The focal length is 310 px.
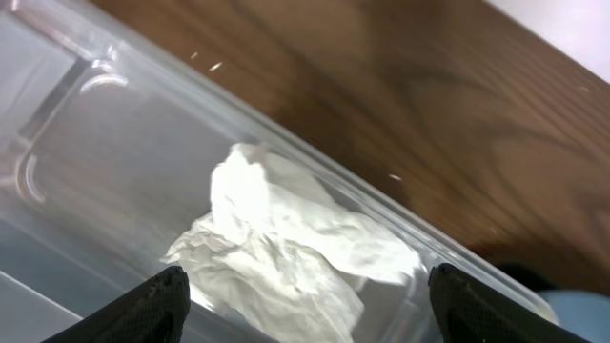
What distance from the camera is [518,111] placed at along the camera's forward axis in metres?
0.270

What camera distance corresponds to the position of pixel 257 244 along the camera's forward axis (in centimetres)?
21.4

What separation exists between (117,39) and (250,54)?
0.098 meters

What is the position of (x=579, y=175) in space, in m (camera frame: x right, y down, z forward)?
(0.241, 0.003, 0.271)

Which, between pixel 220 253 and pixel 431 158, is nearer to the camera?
pixel 220 253

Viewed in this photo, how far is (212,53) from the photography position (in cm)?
24.2

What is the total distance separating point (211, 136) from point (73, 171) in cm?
10.2

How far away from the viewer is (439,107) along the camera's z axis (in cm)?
26.2

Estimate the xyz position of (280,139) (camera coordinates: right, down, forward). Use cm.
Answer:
(-2.1, -2.5, 24.2)

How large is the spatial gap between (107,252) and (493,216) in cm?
30.5

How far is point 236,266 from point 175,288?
5.32 inches

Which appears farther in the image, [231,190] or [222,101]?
[222,101]

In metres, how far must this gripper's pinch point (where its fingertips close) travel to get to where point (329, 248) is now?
0.122

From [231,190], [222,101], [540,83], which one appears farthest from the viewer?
[540,83]

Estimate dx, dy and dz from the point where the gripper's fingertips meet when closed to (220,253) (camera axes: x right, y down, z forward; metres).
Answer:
(-0.061, 0.025, 0.127)

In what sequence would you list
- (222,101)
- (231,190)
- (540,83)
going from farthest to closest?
1. (540,83)
2. (222,101)
3. (231,190)

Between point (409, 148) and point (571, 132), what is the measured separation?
15.4cm

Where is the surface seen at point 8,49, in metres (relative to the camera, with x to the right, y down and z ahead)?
(-0.210, -0.086, 0.215)

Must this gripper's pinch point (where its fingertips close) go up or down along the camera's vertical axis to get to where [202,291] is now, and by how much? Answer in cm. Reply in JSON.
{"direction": "down", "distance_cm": 5.2}

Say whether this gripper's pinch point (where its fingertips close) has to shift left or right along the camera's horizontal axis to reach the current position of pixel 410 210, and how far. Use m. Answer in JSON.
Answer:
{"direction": "right", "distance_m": 0.084}

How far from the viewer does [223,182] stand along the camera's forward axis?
0.702 ft

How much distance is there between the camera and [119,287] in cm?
22.3

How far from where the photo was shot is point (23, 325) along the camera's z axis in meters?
0.216

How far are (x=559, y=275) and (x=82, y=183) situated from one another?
1.283 ft

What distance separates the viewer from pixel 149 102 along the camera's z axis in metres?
0.233

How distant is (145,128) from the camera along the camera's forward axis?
232mm

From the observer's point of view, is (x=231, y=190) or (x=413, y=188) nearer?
(x=231, y=190)
